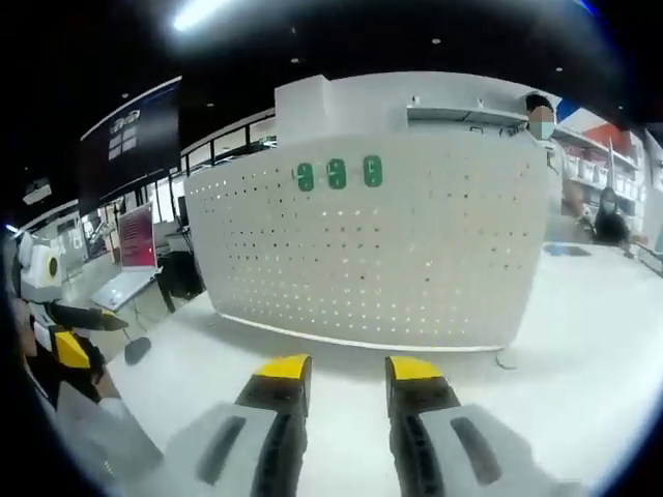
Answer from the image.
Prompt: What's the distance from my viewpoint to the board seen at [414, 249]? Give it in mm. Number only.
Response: 307

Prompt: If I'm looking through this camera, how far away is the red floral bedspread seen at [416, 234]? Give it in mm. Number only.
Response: no red floral bedspread in this image

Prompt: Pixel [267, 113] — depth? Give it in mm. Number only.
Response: 3168

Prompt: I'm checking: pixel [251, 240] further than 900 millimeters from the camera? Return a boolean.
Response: false

